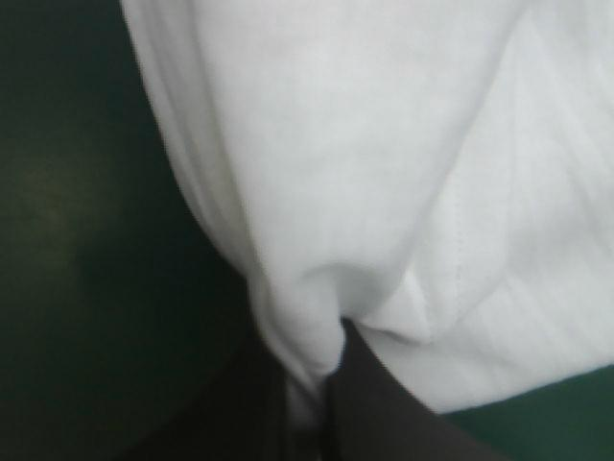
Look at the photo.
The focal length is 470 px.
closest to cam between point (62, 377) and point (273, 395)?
point (273, 395)
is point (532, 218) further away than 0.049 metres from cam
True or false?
true
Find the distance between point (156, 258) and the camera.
0.105 metres
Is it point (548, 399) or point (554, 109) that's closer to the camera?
point (554, 109)
